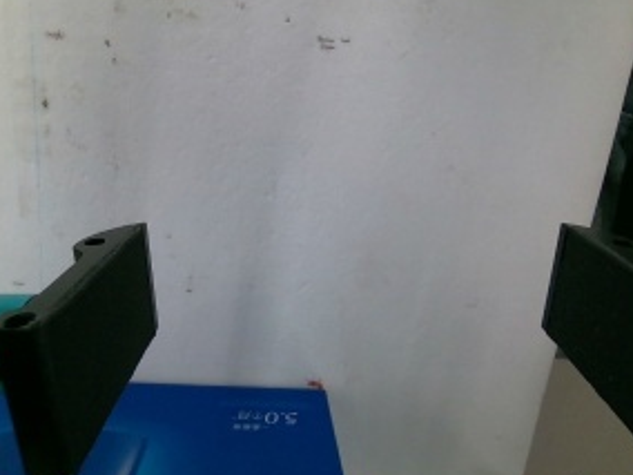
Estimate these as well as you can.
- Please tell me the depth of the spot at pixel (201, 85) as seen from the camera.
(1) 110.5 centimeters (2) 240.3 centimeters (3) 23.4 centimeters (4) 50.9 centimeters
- 3
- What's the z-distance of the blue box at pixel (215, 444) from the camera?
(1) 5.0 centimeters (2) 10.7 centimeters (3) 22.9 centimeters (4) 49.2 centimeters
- 3
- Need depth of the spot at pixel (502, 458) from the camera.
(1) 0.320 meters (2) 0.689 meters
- 1
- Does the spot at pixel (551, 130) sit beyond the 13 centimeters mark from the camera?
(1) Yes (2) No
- 1
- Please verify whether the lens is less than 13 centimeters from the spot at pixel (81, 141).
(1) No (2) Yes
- 1
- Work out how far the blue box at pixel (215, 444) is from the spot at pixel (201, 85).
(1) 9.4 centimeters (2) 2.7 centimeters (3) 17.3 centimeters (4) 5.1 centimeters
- 3
